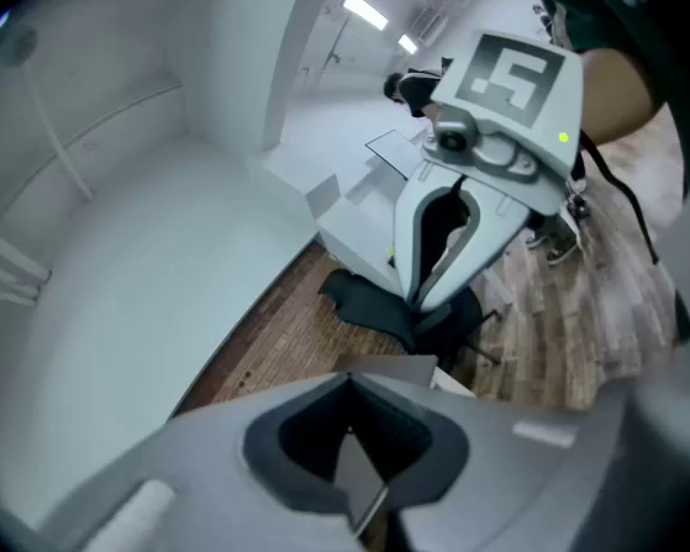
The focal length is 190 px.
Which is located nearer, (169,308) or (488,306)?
(169,308)

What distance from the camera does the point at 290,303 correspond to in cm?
124.9

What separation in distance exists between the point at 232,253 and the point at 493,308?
6.363 feet

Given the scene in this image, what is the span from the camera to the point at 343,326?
53.21 inches

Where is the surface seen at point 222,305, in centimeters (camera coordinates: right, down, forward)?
(-70.5, 16.8, 94.7)

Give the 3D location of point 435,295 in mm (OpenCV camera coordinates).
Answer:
(69, 15, 135)

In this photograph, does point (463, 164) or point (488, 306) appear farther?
point (488, 306)

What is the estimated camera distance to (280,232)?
127.6 centimetres

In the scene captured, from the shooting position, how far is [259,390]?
966mm

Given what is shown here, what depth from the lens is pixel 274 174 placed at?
1.156 metres

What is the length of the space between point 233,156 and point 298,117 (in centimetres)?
115.7

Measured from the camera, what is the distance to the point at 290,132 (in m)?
1.719

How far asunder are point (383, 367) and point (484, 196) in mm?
813

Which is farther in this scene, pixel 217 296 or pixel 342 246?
pixel 342 246

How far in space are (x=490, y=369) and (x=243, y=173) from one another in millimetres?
2332

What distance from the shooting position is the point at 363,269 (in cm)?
148.0

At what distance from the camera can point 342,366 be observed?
109.8 centimetres

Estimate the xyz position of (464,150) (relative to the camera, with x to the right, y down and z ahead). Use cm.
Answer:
(8.1, -8.5, 10.1)

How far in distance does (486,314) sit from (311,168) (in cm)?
178.2

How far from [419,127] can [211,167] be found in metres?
4.413

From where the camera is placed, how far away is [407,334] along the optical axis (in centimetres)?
115.3

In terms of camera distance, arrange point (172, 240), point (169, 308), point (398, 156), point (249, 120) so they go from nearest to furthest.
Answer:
point (169, 308) < point (172, 240) < point (249, 120) < point (398, 156)

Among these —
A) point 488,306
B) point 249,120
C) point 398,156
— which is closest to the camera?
point 249,120
